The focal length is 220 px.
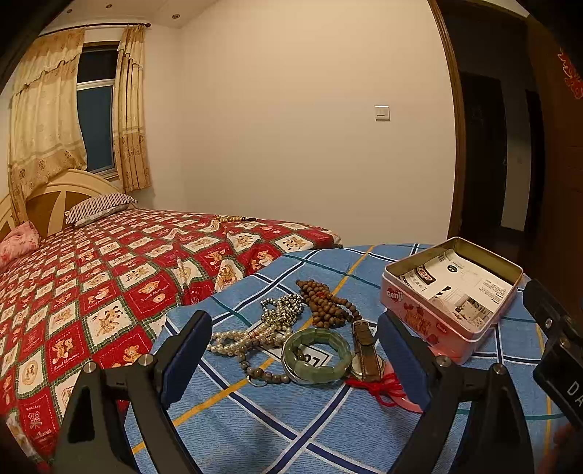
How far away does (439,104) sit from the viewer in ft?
2.743

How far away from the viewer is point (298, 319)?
0.259m

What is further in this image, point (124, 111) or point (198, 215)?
point (124, 111)

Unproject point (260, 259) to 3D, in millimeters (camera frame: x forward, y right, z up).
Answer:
(426, -63, -14)

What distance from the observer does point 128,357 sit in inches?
7.70

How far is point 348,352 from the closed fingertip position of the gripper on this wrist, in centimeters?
9.1

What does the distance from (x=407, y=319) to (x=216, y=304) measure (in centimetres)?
23.1

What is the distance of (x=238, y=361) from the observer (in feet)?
0.626

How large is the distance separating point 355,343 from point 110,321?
331mm

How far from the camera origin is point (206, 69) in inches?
54.50

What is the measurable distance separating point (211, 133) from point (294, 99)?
824 millimetres

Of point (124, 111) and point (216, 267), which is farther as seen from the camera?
point (124, 111)

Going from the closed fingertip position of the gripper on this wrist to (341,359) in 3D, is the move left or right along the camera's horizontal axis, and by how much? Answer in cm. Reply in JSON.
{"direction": "right", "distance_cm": 4.6}

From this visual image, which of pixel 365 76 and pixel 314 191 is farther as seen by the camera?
pixel 314 191

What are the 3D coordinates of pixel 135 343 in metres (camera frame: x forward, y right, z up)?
(0.217, -0.203, -0.117)

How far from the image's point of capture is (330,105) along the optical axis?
1152mm

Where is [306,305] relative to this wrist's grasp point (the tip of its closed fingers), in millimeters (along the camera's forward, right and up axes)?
(151, 16, -35)

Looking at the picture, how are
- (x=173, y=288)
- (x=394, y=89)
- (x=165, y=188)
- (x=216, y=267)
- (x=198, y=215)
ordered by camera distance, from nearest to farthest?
(x=173, y=288), (x=216, y=267), (x=198, y=215), (x=394, y=89), (x=165, y=188)

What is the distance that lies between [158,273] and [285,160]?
50.82 inches

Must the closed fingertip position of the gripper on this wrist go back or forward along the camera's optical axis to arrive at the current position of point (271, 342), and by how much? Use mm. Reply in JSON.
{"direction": "forward", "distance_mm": 83}

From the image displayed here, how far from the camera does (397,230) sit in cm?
127.2

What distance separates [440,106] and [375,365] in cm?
133.9

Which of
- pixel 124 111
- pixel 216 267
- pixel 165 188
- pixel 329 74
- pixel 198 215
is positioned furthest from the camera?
pixel 165 188

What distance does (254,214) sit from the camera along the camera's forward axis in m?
1.761

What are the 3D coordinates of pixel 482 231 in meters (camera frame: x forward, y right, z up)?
(1.670, 1.915, 0.205)

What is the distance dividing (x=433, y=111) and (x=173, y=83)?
2285 millimetres

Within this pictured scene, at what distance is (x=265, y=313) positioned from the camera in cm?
24.6
